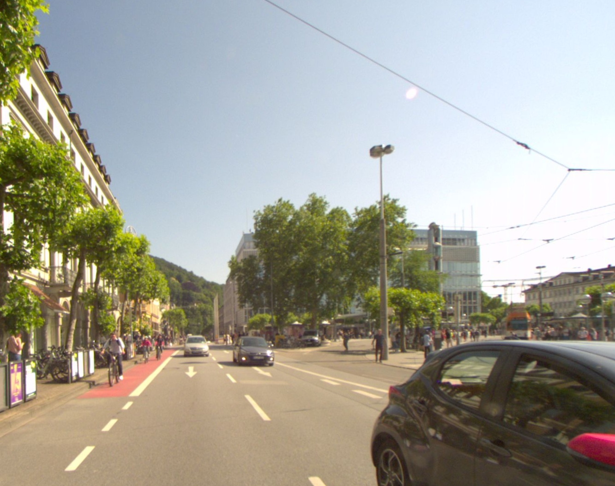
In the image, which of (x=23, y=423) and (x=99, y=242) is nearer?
(x=23, y=423)

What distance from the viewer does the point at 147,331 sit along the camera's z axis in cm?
3939

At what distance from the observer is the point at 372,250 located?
186 ft

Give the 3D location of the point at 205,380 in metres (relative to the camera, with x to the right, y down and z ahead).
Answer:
(-3.45, 4.65, 13.76)

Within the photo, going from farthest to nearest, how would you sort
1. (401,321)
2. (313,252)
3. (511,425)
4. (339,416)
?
(313,252) > (401,321) > (339,416) > (511,425)

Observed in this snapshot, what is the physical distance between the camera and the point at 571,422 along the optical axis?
335 cm

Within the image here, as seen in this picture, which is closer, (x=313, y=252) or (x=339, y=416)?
(x=339, y=416)

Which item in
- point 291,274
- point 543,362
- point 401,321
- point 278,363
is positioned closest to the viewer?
point 278,363

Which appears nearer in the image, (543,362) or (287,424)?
(287,424)

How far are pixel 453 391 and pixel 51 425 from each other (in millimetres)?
7171

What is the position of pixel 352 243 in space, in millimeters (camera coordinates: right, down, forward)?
(4514, 267, 51139)

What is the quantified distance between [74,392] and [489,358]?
31.0 metres

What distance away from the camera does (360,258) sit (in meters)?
53.0

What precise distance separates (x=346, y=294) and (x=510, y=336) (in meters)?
18.4

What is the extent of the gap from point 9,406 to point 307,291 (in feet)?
150

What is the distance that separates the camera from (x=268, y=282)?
5596 centimetres

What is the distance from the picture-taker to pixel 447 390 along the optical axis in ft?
10.8

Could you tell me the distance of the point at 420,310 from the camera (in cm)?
3450

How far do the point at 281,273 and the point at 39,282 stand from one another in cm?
3941

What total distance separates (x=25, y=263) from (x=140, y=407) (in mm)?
4983

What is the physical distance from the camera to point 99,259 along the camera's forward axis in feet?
54.1

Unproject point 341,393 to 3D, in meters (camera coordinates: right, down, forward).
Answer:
(1.04, 4.52, 12.89)

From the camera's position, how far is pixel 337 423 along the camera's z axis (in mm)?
8210
